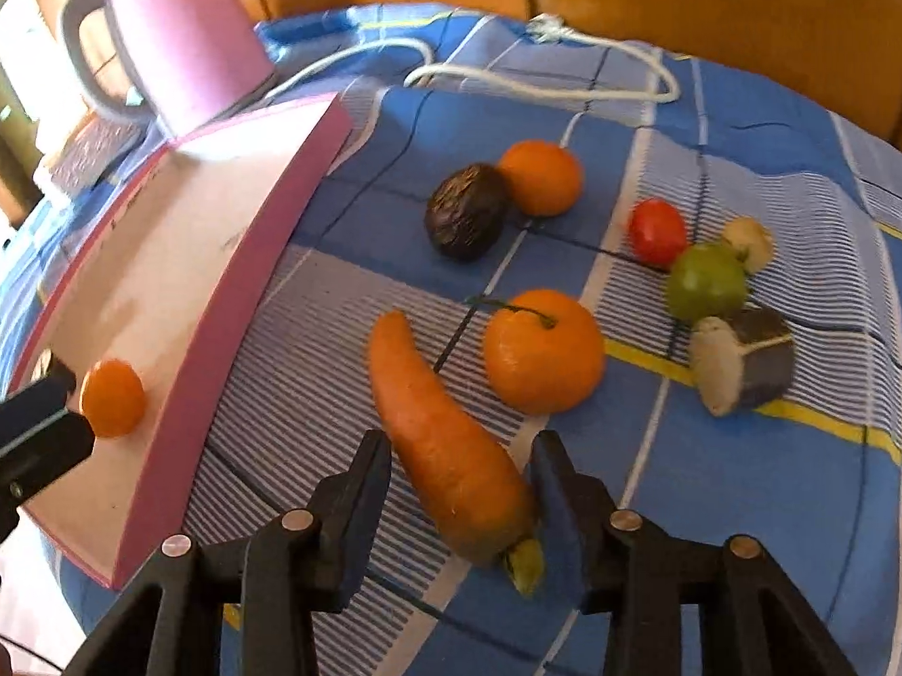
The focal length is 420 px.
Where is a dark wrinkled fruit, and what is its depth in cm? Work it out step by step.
Position in the image: (469, 203)
Edges: (435, 246), (503, 178)
Apparent size = sqrt((503 - 435)^2 + (246 - 178)^2) = 96 px
True size: about 4.0 cm
Depth = focal length * true size / apparent size = 420 * 4.0 / 96 = 17.5 cm
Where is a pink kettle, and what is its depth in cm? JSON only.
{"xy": [188, 47], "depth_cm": 25.9}
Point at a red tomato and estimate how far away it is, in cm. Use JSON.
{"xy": [658, 230], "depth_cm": 15.1}
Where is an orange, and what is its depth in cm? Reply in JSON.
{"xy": [545, 175], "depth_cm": 16.5}
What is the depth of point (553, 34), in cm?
30.5
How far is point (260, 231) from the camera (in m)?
0.174
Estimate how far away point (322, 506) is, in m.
0.083
